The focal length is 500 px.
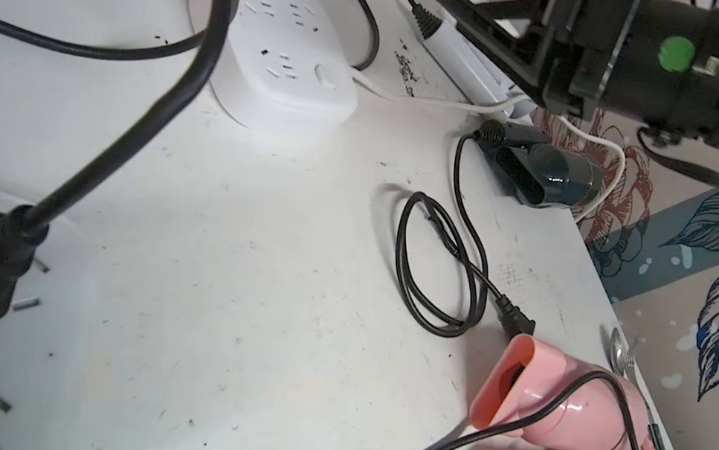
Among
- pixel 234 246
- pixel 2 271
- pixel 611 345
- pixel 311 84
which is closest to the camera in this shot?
pixel 2 271

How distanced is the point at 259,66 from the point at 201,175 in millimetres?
68

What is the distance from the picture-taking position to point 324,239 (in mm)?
315

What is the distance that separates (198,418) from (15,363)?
79 millimetres

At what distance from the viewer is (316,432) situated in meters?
0.257

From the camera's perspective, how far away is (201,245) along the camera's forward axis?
0.833 ft

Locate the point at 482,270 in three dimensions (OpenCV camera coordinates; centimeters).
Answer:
(10.8, 3.7, 43.1)

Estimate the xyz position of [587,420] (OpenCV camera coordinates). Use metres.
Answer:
(0.160, 0.128, 0.341)

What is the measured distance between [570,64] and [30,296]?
24.1 cm

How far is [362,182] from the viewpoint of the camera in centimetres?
36.3

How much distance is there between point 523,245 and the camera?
20.12 inches

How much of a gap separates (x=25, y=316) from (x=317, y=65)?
218 millimetres

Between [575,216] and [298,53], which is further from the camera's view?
[575,216]

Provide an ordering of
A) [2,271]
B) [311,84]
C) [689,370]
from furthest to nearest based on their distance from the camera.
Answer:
[689,370] > [311,84] > [2,271]

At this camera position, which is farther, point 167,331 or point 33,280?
point 167,331

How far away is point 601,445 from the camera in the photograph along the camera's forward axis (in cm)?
36.1

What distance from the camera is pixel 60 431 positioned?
162 mm

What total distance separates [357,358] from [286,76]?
0.161 m

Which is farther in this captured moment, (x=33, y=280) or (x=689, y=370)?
(x=689, y=370)

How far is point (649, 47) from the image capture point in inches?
8.82

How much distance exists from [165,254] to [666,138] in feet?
0.817

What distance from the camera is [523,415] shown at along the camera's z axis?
331mm

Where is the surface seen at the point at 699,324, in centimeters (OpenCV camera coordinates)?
(43.6, 11.9, 61.2)
